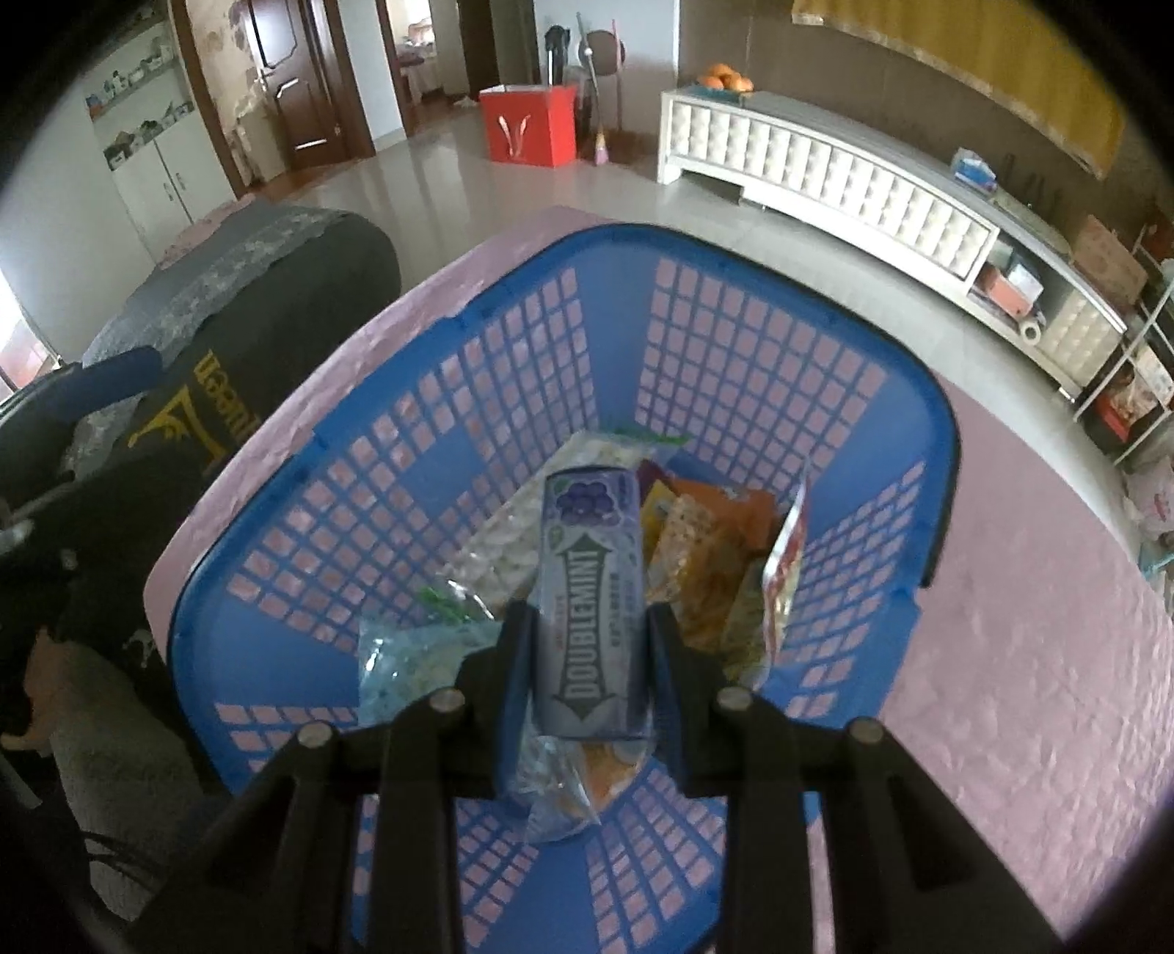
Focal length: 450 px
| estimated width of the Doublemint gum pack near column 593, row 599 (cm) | 2.9 |
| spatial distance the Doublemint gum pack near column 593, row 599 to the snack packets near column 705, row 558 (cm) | 9.6 |
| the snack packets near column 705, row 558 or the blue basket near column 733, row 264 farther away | snack packets |
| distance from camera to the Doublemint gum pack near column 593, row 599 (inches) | 4.6 |
